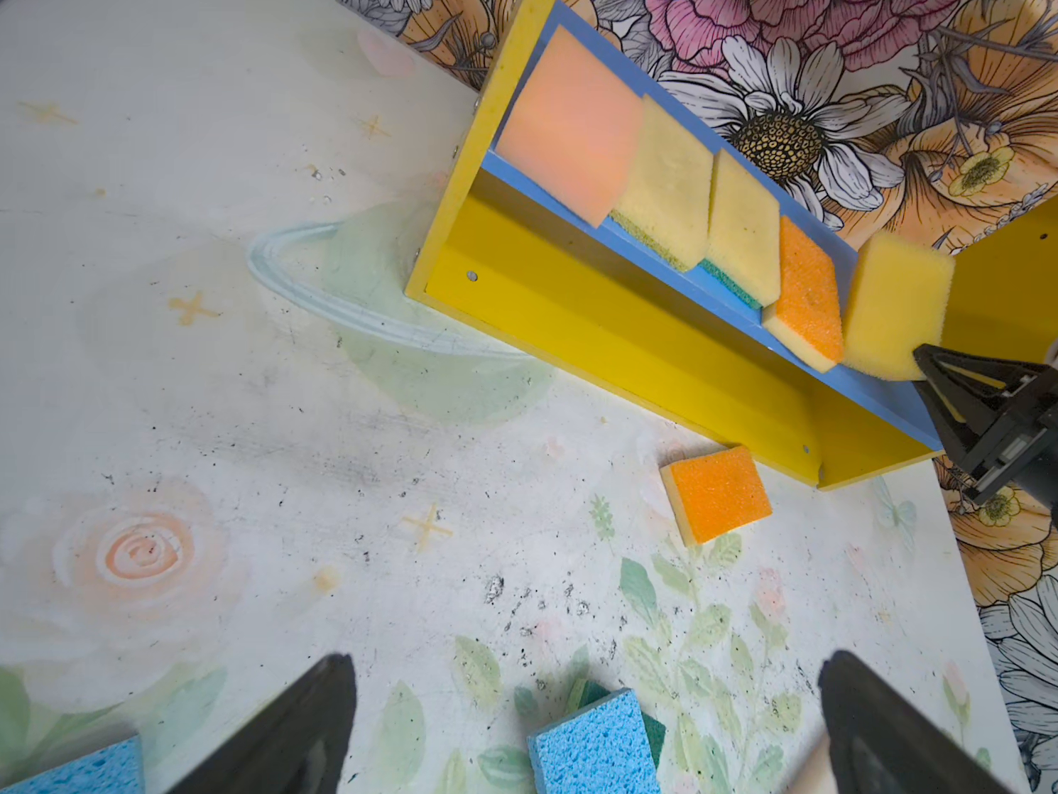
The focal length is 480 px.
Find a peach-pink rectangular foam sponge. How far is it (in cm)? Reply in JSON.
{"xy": [572, 128], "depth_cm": 26.5}
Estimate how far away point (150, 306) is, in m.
0.274
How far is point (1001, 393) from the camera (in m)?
0.332
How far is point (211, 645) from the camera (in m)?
0.236
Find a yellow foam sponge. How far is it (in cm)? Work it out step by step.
Position in the image: (903, 273)
Opposite edges: (881, 378), (911, 242)
Span in the image = sqrt((911 - 881)^2 + (378 - 242)^2) = 139 px
Actual span ≈ 11.2 cm
Distance = focal length * actual span / span in the image = 480 * 11.2 / 139 = 38.7 cm
